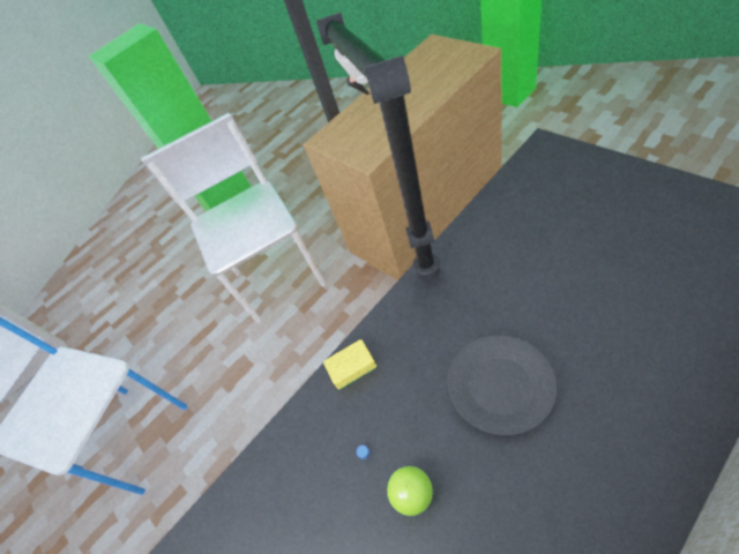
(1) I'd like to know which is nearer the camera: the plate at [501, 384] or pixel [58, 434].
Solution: the plate at [501, 384]
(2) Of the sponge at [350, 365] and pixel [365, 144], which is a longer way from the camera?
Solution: Looks like pixel [365, 144].
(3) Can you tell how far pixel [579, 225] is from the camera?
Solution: Estimated at 1.159 meters.
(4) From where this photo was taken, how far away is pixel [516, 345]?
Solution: I'd say 0.996 meters.
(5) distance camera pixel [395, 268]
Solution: The camera is 2.187 meters from pixel [395, 268].
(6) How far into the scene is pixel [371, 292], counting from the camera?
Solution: Its depth is about 2.289 meters.
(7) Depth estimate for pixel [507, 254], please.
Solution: It's 1.160 meters away.
